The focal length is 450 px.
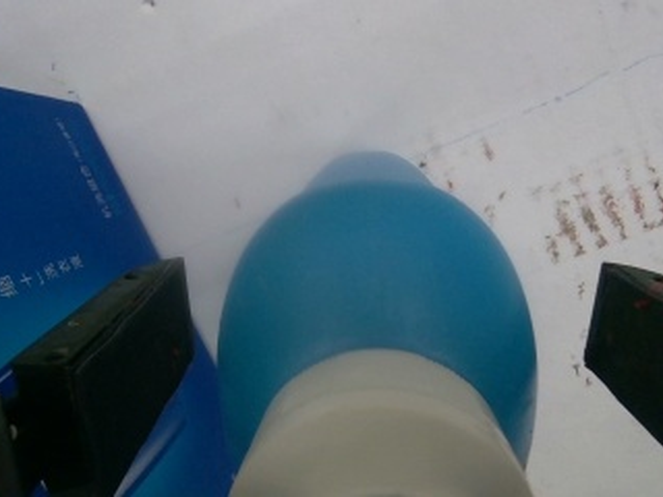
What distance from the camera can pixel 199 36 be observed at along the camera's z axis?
0.21m

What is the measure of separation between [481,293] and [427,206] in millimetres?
15

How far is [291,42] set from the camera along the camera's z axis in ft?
0.68

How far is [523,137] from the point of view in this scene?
0.21 meters

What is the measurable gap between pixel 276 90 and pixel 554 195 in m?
0.14

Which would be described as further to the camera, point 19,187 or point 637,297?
point 19,187

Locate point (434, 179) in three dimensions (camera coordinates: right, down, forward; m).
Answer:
(0.050, -0.034, 0.218)

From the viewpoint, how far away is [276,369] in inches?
2.52

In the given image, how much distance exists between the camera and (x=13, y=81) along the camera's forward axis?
0.22 m

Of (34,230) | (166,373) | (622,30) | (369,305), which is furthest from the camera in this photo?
(622,30)

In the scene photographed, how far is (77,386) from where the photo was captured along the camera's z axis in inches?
2.41

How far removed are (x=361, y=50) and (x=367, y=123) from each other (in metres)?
0.03

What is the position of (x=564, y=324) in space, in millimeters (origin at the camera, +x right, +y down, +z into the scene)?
(122, 40, 231)

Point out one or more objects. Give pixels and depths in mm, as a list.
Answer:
- whitish cap [378, 427]: 45 mm

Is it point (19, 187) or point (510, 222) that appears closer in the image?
point (19, 187)

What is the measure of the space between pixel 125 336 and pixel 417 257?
4.8 cm

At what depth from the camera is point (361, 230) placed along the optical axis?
0.07 m

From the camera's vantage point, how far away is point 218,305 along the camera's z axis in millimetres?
239
